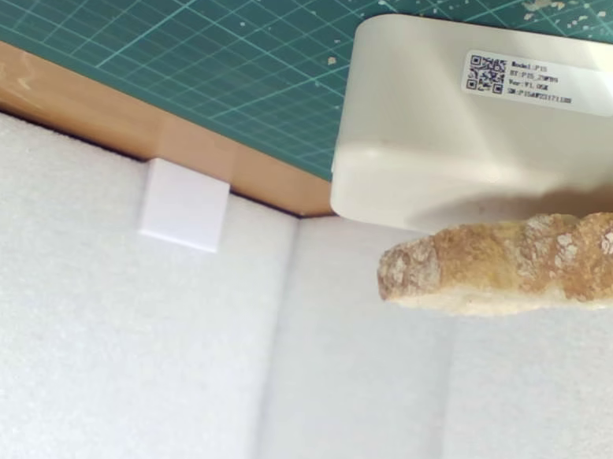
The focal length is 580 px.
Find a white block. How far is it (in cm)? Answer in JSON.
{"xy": [186, 198], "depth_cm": 55.1}
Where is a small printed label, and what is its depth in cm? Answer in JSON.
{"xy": [525, 79], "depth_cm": 24.0}
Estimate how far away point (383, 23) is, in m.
0.245
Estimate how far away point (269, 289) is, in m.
0.627
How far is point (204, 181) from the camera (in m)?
0.561
